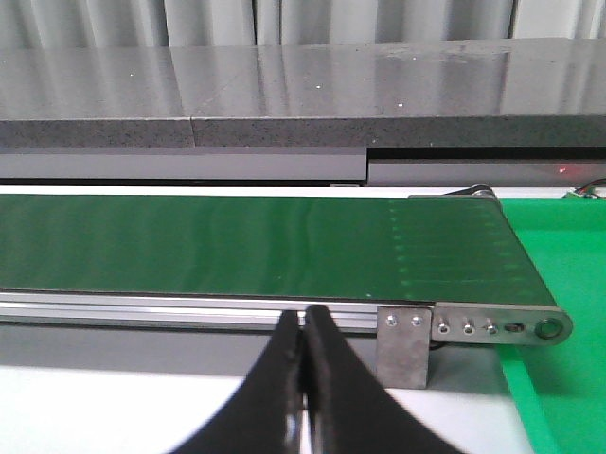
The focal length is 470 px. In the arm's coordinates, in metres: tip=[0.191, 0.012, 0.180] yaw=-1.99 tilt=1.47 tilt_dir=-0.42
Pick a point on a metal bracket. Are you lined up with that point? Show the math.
Metal bracket: at (406, 345)
Going straight down, the gripper lands: below the image
Error right in the image ≈ 0.062 m
Error up in the image ≈ 0.145 m
Image right, in the arm's axes = (cos(yaw), sin(yaw)) = (cos(-1.99), sin(-1.99)) = (-0.407, -0.913)
Image up, in the arm's axes = (-sin(yaw), cos(yaw)) = (0.913, -0.407)
Move = error right × image right + error up × image up = 0.062 × (-0.407, -0.913) + 0.145 × (0.913, -0.407) = (0.107, -0.116) m
Target = tip + move = (0.191, 0.012) + (0.107, -0.116) = (0.298, -0.104) m
Length of the move = √(0.107² + (-0.116)²) = 0.158 m
Lined up (within 0.02 m)? 0.158 ≥ 0.02, so no
